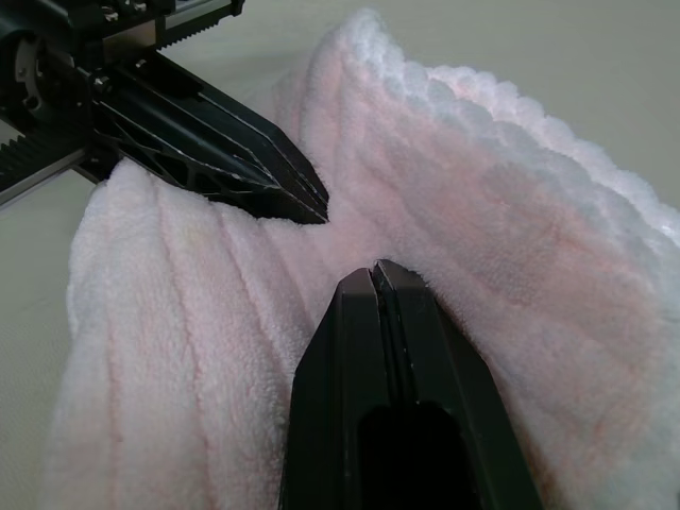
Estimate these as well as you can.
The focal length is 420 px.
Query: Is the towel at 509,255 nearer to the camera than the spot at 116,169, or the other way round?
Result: The towel at 509,255, by the look of it.
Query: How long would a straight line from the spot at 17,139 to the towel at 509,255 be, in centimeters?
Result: About 12.5 cm.
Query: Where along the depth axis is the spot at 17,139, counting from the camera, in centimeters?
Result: I'd estimate 11.1 cm.
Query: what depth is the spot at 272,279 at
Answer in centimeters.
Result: I'd say 9.7 cm.
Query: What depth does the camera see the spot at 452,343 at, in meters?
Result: That's 0.065 m.
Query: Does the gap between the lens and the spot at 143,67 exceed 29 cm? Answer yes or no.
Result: No.
